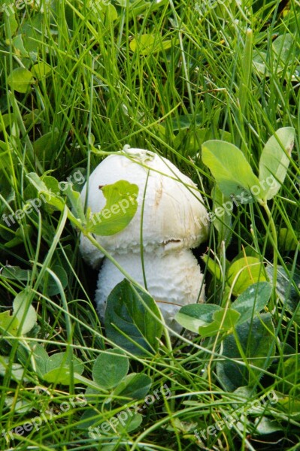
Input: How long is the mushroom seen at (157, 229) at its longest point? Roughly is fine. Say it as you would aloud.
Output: three inches
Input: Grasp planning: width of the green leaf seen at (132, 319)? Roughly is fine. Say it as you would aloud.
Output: one inch
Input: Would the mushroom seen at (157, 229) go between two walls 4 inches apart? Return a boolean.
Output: true
